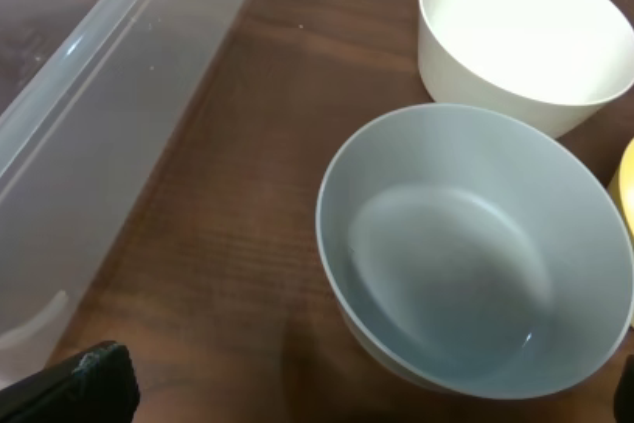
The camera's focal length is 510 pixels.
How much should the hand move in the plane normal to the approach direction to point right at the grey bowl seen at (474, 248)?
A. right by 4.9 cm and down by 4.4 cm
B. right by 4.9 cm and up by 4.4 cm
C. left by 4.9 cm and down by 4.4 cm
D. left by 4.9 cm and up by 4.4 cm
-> A
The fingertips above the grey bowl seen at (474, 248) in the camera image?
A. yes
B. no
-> B
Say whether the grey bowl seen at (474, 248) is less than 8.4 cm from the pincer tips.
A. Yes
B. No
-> B
